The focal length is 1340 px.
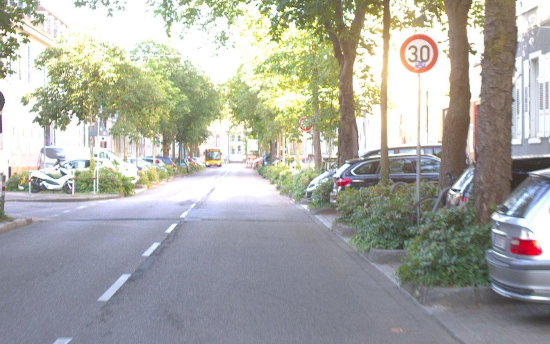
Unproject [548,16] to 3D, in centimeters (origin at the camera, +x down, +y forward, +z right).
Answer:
(-437, 3821, 775)

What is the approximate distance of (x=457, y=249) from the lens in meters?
14.0

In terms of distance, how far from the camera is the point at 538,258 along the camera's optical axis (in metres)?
11.1

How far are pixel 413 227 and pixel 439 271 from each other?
538cm

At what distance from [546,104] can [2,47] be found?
17972 mm

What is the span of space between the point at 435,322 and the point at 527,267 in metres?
1.98

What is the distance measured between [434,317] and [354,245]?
10380 mm

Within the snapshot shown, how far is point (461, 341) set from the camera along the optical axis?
11.7 meters

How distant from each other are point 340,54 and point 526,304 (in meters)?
32.0

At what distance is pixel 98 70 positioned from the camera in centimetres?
5343

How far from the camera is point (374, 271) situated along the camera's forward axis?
61.0ft

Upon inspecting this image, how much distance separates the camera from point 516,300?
11574 millimetres

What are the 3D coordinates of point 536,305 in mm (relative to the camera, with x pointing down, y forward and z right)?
(1105, 11258, 2192)

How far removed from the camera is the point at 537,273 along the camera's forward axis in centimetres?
1116

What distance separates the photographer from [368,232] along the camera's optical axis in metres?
21.4

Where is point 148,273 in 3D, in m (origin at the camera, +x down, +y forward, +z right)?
(1.32, 17.60, -1.67)

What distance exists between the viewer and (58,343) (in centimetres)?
1123
